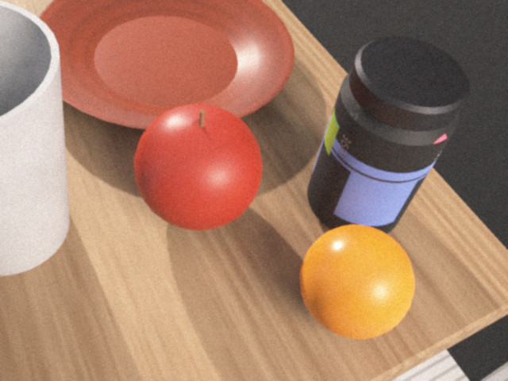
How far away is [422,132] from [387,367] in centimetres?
12.1

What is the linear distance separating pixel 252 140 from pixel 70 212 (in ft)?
0.377

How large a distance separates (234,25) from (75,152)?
0.566ft

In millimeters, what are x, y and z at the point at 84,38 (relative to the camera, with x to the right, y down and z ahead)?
(-127, -114, 383)

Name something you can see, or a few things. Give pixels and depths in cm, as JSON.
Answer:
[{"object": "plate", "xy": [168, 55], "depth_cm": 38.9}]

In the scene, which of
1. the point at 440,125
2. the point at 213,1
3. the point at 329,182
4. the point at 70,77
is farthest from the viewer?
the point at 213,1

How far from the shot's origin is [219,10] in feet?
1.384

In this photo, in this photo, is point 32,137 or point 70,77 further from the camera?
point 70,77

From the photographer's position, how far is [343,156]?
264 millimetres

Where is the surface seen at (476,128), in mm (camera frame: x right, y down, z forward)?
(334, -92, 766)

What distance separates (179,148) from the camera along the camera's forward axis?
10.01 inches

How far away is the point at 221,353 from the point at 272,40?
24.4cm

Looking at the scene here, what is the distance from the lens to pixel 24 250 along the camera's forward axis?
0.834 feet

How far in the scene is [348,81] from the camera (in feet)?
0.847

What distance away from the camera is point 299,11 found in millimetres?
1085

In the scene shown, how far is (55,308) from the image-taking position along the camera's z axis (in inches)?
10.26

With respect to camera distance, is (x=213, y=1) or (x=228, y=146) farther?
(x=213, y=1)

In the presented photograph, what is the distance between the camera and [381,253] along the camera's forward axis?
238 millimetres
